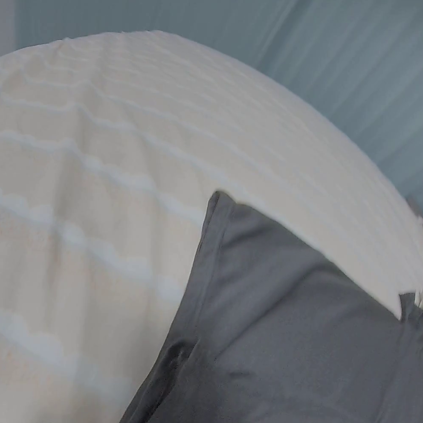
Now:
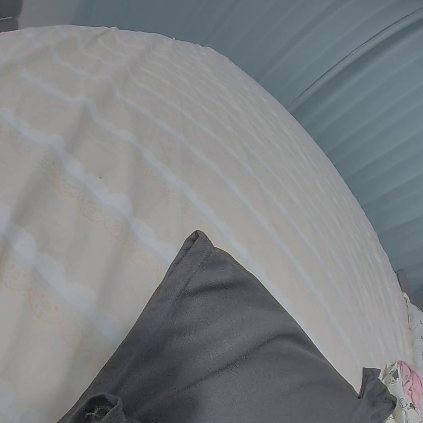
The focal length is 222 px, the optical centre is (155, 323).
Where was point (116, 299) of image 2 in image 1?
[166, 262]
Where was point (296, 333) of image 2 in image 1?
[328, 265]
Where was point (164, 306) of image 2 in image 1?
[210, 259]
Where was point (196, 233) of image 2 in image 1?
[216, 193]
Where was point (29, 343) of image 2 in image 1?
[102, 315]
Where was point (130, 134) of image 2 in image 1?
[128, 124]
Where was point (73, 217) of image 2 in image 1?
[107, 202]
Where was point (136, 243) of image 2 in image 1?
[168, 212]
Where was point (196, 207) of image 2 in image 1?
[207, 172]
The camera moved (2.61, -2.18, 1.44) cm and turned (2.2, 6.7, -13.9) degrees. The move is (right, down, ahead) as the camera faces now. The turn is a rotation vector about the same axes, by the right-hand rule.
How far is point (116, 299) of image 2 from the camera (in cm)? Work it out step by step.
In image 1: (166, 262)
Lens distortion: small
With the camera's turn undone = (166, 262) rotated by (-2.2, -6.7, 13.9) degrees = (153, 272)
Parallax in x = 153 - 116 = 37 px
Pixels from centre = 153 - 155 = -2 px
Depth = (focal length * move right - pixels from centre * move ahead) / parallax = (222 * 2.61 - (-2) * 1.44) / 37 = (579.42 - (-2.88)) / 37 = 582.3 / 37 = 15.7 cm
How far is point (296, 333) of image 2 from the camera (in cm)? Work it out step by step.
In image 1: (328, 265)
Lens distortion: too large to triangulate
Estimated depth: about 21.2 cm
